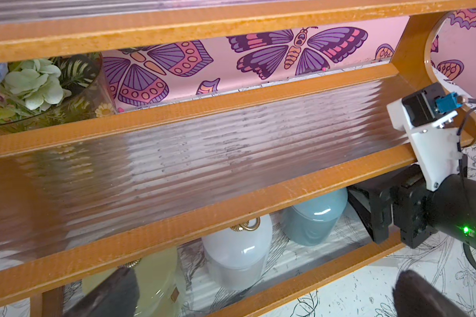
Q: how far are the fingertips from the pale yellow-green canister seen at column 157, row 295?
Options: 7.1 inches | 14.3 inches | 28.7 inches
7.1 inches
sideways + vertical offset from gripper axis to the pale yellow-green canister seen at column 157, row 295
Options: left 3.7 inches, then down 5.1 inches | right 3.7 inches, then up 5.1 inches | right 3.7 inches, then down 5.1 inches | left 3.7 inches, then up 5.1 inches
left 3.7 inches, then down 5.1 inches
